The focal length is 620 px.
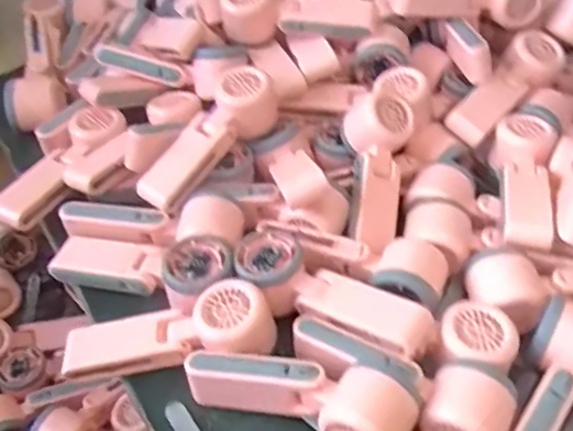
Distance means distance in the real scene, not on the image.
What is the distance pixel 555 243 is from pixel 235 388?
294 millimetres

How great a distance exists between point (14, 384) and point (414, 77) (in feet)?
1.884

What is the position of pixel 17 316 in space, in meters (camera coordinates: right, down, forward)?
(-0.349, 0.130, 0.808)

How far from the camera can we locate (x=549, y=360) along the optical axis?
46.3 cm

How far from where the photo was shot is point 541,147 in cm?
58.8

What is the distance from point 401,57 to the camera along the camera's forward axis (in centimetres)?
66.5

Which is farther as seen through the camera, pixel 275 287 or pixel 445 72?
pixel 445 72

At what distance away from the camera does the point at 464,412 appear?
1.391 feet

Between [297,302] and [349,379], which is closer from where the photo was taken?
[349,379]

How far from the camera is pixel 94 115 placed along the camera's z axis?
2.116 ft

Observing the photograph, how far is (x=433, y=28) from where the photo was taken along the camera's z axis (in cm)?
69.6

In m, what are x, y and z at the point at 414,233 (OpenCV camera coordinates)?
(0.112, 0.016, 0.547)

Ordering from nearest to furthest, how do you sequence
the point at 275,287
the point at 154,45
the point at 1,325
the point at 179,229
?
the point at 275,287 < the point at 179,229 < the point at 154,45 < the point at 1,325

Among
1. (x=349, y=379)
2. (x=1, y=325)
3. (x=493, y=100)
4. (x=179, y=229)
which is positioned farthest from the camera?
(x=1, y=325)

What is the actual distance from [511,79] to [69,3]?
552 mm

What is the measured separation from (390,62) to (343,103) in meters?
0.066

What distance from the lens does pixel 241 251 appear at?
52.0 centimetres

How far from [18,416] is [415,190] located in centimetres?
52.3

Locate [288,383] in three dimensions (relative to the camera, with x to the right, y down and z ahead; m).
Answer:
(0.002, 0.120, 0.447)

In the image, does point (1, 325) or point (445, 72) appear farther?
point (1, 325)

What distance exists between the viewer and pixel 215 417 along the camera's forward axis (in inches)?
18.66

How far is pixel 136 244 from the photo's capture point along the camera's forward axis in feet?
1.820

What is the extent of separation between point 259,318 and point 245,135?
7.68 inches
